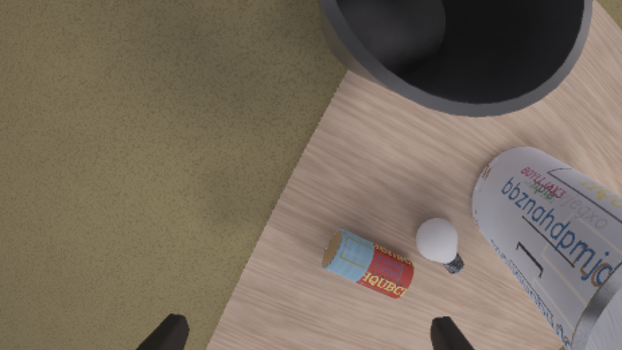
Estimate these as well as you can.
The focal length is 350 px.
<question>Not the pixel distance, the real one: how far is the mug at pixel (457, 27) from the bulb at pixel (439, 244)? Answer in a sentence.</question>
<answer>The vector from the mug at pixel (457, 27) to the bulb at pixel (439, 244) has a length of 0.116m.</answer>
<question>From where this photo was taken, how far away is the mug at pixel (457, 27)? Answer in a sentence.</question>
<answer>From the lens, the mug at pixel (457, 27) is about 0.146m away.</answer>
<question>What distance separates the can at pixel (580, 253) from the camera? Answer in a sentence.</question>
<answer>Seen from the camera, the can at pixel (580, 253) lies at a depth of 0.095m.</answer>
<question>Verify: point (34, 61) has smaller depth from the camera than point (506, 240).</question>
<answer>No.</answer>
